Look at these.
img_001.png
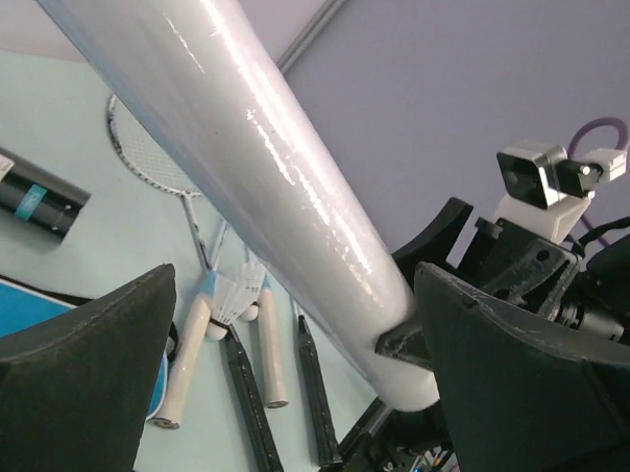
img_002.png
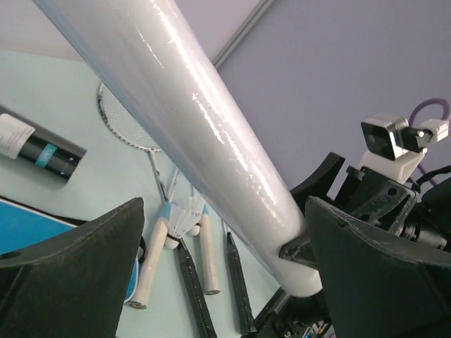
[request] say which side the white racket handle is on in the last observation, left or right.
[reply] left
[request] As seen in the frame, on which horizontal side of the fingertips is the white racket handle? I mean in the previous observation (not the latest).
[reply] left
